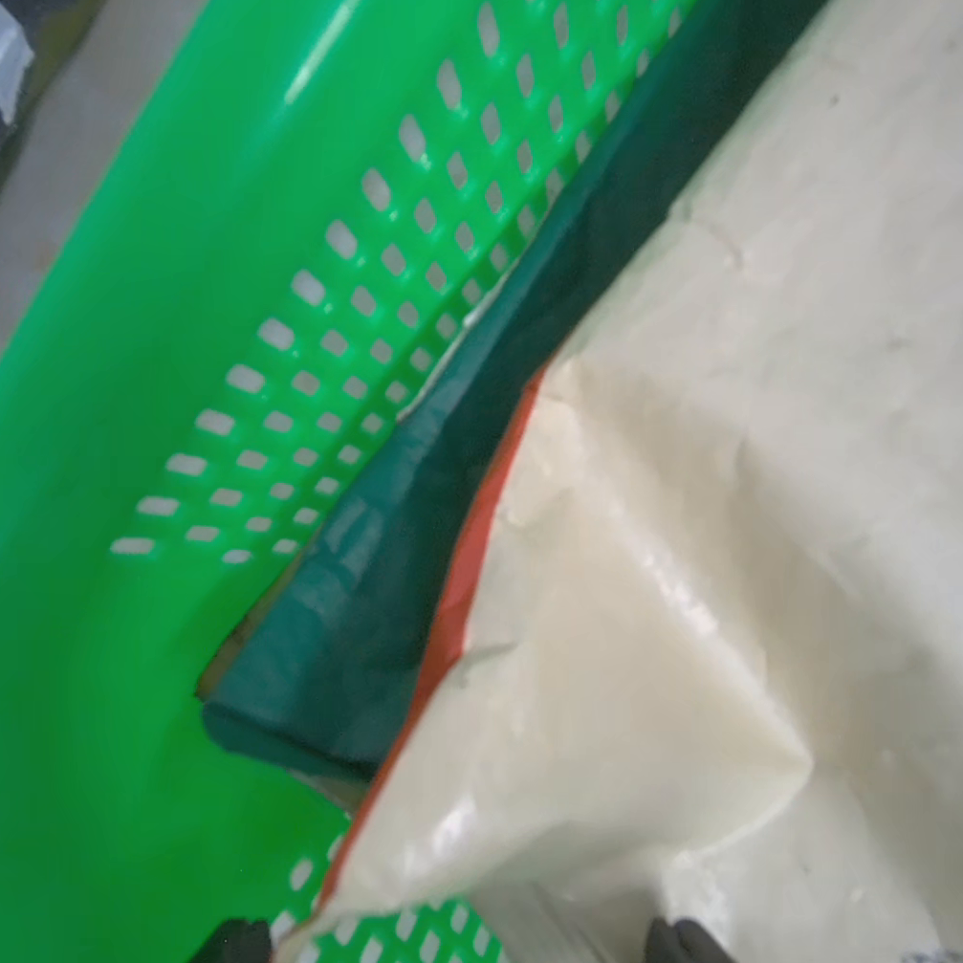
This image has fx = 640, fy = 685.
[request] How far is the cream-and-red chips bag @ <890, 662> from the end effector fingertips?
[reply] Estimated at 2.7in.
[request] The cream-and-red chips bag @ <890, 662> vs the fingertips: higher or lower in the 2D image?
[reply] The cream-and-red chips bag @ <890, 662> is higher in the 2D image.
